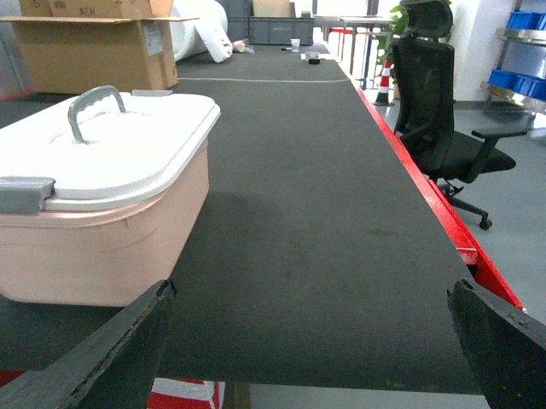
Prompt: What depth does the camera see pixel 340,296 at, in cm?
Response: 40.4 cm

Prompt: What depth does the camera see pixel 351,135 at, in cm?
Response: 89.0 cm

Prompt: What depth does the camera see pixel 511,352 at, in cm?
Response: 7.6 cm

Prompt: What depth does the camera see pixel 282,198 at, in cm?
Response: 60.5 cm

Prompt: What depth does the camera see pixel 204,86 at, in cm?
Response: 138.7 cm

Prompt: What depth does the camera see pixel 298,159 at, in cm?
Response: 75.5 cm

